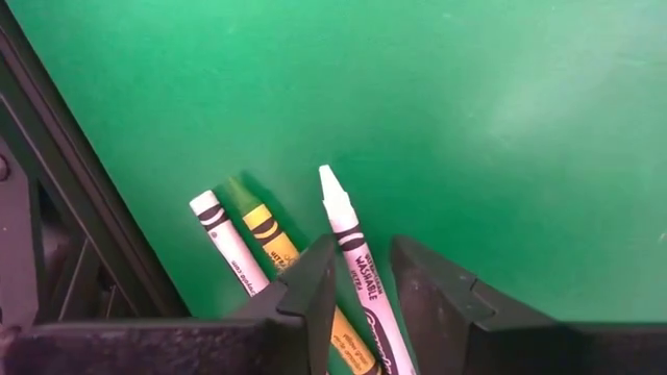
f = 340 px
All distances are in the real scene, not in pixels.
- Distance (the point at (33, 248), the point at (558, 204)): 0.16 metres
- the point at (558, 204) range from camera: 0.10 metres
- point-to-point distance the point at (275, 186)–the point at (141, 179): 0.05 metres
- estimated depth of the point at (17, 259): 0.10 metres
